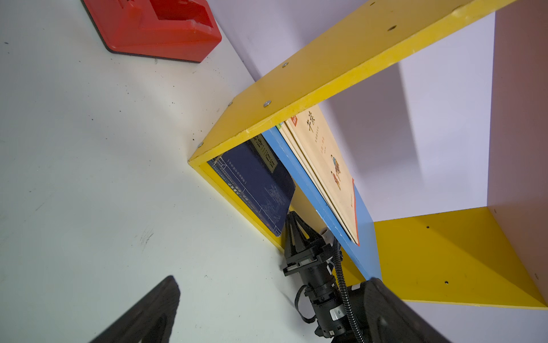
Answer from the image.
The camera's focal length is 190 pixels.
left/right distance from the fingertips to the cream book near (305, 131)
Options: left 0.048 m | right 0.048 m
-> right 0.048 m
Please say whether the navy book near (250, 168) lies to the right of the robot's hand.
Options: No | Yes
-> No
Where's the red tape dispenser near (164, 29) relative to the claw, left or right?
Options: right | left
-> left
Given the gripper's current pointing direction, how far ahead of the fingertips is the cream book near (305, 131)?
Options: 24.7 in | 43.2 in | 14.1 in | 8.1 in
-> 8.1 in
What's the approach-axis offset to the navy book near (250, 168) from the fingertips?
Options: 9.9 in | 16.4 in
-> 9.9 in
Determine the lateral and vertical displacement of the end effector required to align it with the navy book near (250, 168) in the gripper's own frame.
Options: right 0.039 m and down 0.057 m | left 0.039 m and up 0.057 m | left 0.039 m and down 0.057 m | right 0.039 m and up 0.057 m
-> left 0.039 m and down 0.057 m
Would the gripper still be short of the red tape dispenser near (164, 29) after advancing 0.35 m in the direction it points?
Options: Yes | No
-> No
